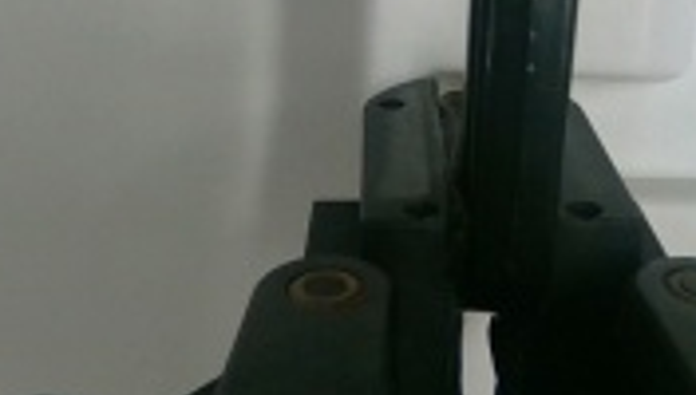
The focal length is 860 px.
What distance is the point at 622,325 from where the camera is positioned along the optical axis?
0.08 meters

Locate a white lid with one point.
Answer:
(96, 9)

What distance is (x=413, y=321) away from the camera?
0.267 feet

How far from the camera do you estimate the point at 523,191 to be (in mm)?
79

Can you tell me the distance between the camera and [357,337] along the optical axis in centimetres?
7.0

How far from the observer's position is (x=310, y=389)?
6.4 cm
